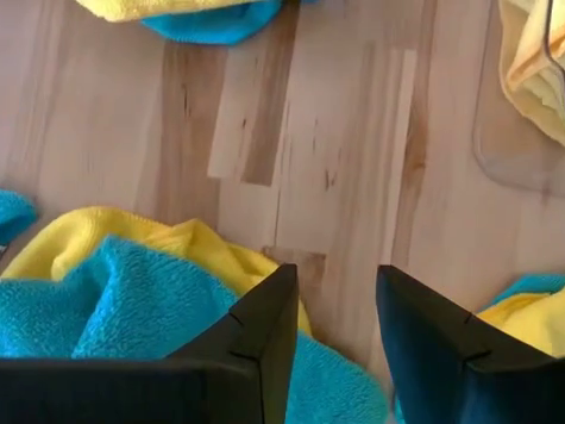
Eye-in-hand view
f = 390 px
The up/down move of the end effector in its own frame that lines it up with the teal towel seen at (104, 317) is 5.7 centimeters down.
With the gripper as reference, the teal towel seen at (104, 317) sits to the left.
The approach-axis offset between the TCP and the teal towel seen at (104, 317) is 6.6 centimeters.
